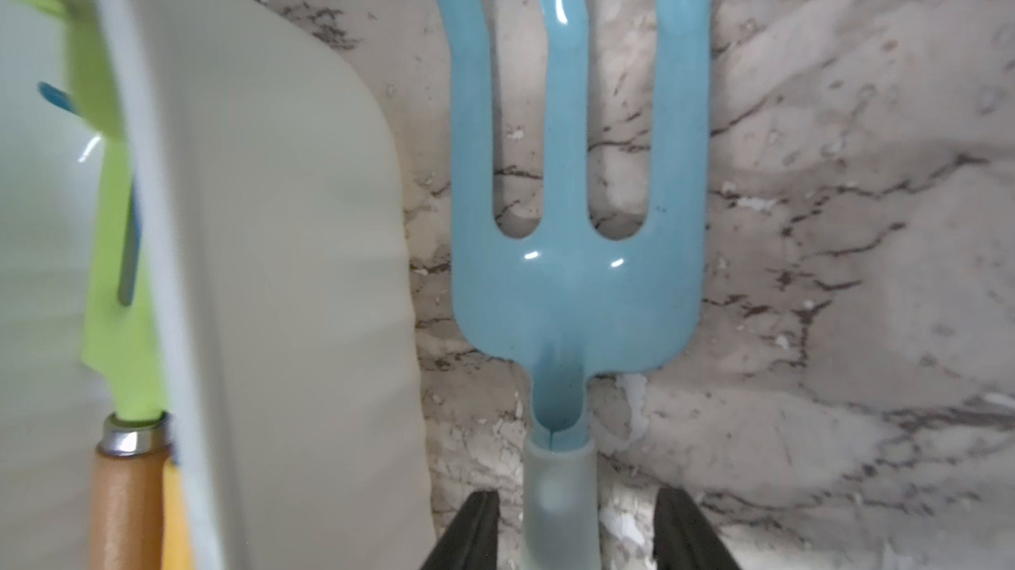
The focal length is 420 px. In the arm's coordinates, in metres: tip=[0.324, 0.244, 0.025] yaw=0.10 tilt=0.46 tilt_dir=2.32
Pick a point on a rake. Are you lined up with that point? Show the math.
Rake: pixel (117, 331)
Spot straight below the gripper: (567, 519)
Error right in the image ≈ -0.158 m
Error up in the image ≈ 0.029 m
Image right, in the arm's axes = (cos(yaw), sin(yaw)) = (cos(0.10), sin(0.10)) = (0.995, 0.100)
Image up, in the arm's axes = (-sin(yaw), cos(yaw)) = (-0.100, 0.995)
Move = error right × image right + error up × image up = -0.158 × (0.995, 0.100) + 0.029 × (-0.100, 0.995) = (-0.160, 0.013) m
Target = tip + move = (0.324, 0.244) + (-0.160, 0.013) = (0.164, 0.257) m
Length of the move = √((-0.160)² + 0.013²) = 0.161 m
Lined up (within 0.02 m)? 0.161 ≥ 0.02, so no
